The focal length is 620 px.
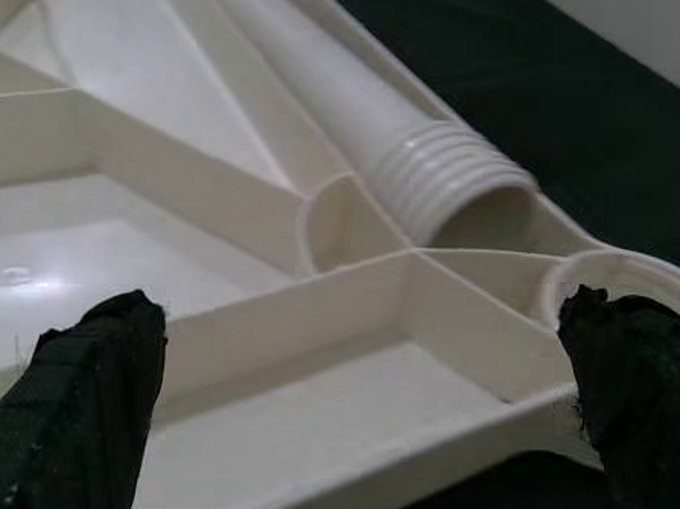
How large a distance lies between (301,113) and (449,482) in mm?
142

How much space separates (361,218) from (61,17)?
7.51 inches

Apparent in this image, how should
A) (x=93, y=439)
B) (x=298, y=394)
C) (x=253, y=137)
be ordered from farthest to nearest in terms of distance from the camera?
1. (x=253, y=137)
2. (x=298, y=394)
3. (x=93, y=439)

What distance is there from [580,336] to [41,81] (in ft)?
0.672

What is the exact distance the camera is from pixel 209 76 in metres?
0.272

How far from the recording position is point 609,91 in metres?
0.323

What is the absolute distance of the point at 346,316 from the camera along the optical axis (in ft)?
0.587

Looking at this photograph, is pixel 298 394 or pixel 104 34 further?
pixel 104 34

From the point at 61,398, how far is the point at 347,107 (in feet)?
0.596

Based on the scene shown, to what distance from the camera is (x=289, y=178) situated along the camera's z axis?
0.230 meters

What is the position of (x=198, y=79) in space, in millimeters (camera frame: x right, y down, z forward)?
(-62, -77, 268)

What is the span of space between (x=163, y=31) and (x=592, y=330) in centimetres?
26.1

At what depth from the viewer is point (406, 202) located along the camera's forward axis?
0.662ft

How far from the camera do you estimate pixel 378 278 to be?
0.178 meters

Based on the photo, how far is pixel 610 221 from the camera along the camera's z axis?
235 millimetres

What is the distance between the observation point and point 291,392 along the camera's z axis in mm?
167

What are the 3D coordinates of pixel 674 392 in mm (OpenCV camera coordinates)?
(38, 16, 73)

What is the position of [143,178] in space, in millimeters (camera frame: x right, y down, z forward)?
(-68, -26, 212)

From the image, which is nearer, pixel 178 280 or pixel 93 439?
pixel 93 439

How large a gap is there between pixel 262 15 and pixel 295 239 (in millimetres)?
133

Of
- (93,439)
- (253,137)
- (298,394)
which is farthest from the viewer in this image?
(253,137)

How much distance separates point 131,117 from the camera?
8.07 inches
